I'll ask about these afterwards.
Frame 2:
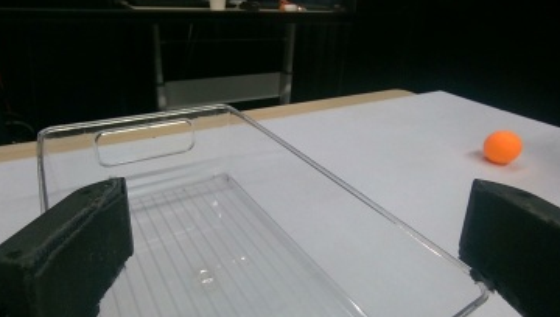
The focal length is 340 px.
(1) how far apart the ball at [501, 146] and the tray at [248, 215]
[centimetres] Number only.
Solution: 32.6
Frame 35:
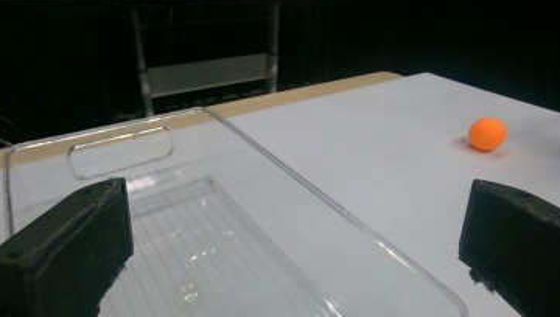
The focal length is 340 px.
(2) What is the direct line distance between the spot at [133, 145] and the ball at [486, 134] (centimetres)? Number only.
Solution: 42.8
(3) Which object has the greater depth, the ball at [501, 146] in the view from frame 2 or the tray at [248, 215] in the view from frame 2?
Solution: ball
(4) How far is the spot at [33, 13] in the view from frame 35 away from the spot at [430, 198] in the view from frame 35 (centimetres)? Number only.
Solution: 99.6
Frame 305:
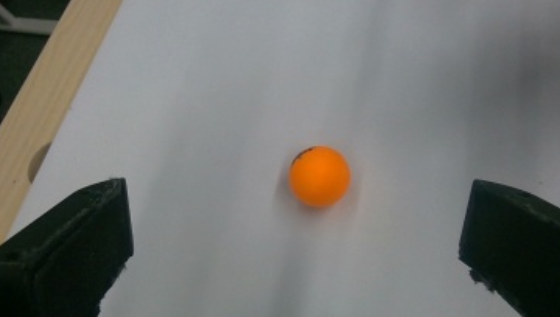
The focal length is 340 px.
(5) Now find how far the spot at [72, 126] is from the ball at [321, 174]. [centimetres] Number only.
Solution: 23.5
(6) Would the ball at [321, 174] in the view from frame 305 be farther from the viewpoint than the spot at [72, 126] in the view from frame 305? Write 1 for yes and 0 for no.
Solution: 0
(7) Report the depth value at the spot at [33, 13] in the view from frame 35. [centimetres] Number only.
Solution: 82.7
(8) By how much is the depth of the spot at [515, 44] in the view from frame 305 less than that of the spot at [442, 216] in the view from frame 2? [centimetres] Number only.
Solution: 6.1
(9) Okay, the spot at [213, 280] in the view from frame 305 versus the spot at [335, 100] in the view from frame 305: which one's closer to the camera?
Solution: spot at [213, 280] in the view from frame 305
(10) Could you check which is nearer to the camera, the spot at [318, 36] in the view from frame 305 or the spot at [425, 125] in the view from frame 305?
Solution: spot at [425, 125] in the view from frame 305
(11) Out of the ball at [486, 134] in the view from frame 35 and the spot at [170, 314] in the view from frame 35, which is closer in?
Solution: spot at [170, 314] in the view from frame 35
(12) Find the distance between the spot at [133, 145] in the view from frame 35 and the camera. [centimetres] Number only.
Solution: 40.5
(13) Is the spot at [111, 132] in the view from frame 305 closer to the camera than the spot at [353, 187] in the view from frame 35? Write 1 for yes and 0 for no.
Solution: 1
